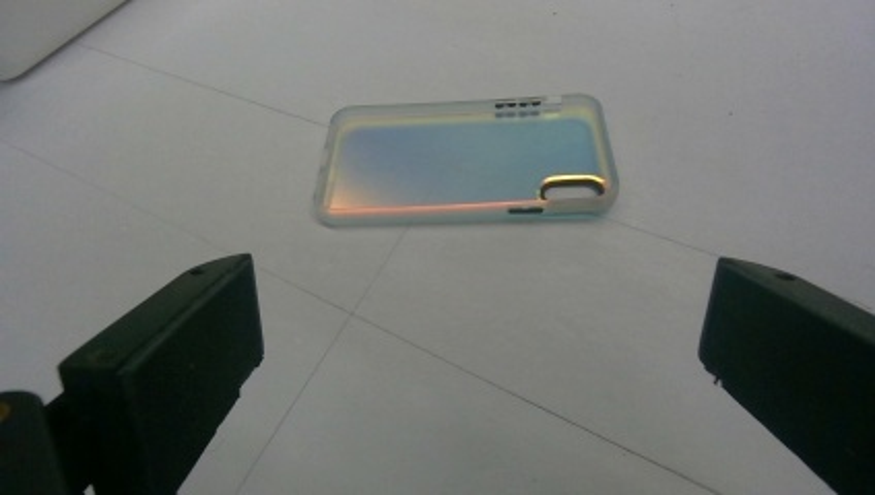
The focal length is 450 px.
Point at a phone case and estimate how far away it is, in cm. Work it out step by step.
Pixel: (465, 159)
Edge pixels: (320, 167), (611, 155)
Span in pixels = sqrt((611 - 320)^2 + (167 - 155)^2) = 291 px
Actual span: about 15.5 cm
Depth = focal length * actual span / span in pixels = 450 * 15.5 / 291 = 24.0 cm
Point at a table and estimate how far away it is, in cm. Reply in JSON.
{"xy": [723, 124], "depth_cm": 23.3}
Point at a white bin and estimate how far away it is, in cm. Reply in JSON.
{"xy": [48, 31], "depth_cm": 32.6}
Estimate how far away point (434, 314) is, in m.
0.197
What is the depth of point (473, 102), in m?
0.261
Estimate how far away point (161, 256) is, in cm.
23.0
